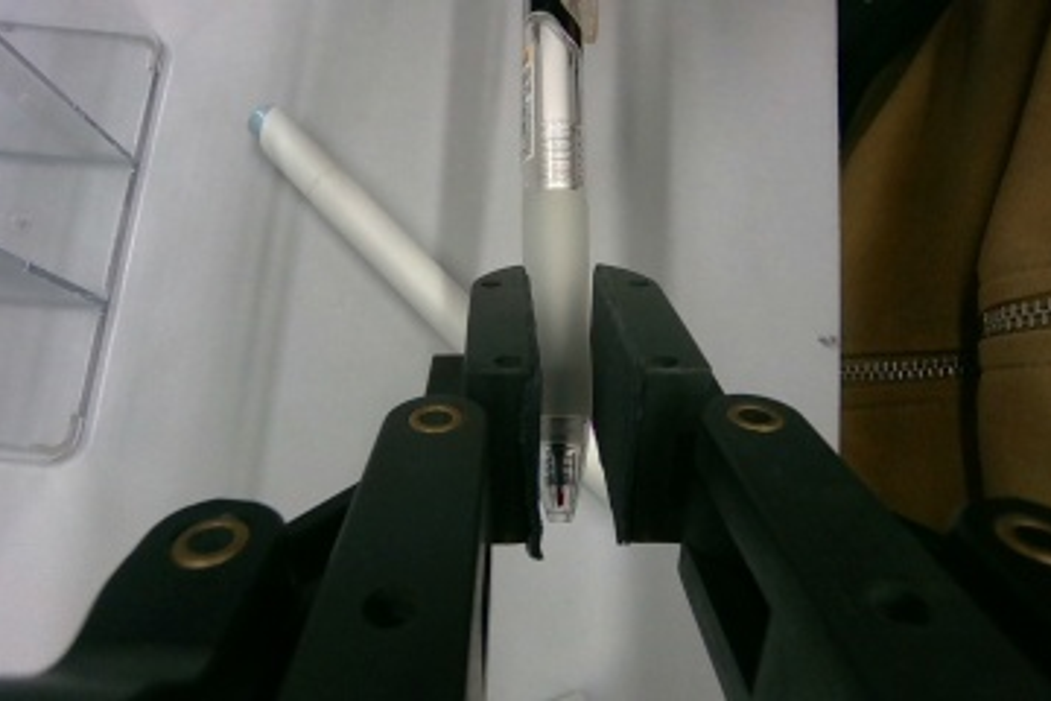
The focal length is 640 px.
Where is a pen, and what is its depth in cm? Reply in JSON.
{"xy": [553, 153], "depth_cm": 10.1}
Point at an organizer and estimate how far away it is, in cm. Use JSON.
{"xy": [27, 77], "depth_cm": 18.5}
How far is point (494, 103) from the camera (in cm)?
18.8
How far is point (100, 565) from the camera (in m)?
0.159
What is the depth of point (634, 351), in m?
0.082
